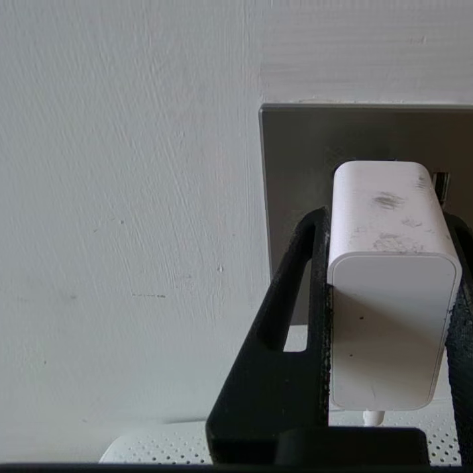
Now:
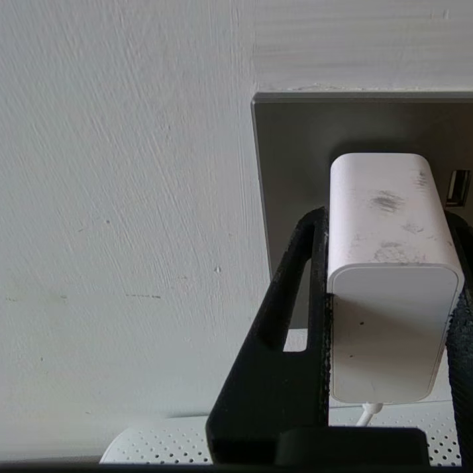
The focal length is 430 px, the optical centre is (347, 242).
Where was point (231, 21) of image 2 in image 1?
[243, 43]
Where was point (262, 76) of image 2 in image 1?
[268, 90]
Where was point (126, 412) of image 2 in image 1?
[123, 418]
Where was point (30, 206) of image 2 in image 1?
[50, 207]
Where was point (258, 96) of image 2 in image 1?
[264, 106]
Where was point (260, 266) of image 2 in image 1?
[260, 266]
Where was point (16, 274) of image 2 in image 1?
[30, 274]
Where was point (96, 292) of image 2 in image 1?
[104, 292]
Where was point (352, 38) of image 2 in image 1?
[346, 59]
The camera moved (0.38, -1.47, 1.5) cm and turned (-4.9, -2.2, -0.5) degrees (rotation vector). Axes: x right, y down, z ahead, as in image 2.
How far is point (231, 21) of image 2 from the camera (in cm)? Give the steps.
In image 1: (243, 43)
Lens distortion: small
Corrected for the turn = (243, 43) rotated by (4.9, 2.2, 0.5) degrees = (258, -2)
Parallax in x = 258 - 231 = 27 px
Pixels from centre = 258 - 347 = -89 px
Depth = (focal length * move right - pixels from centre * move ahead) / parallax = (430 * 0.38 - (-89) * 1.5) / 27 = (163.4 - (-133.5)) / 27 = 296.9 / 27 = 11.0 cm
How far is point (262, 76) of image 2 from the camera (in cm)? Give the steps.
In image 1: (268, 90)
Lens distortion: small
Corrected for the turn = (268, 90) rotated by (4.9, 2.2, 0.5) degrees = (284, 48)
Parallax in y = 48 - 76 = -28 px
Pixels from centre = 48 - 242 = -194 px
Depth = (focal length * move down - pixels from centre * move ahead) / parallax = (430 * (-1.47) - (-194) * 1.5) / (-28) = (-632.1 - (-291)) / (-28) = -341.1 / (-28) = 12.2 cm
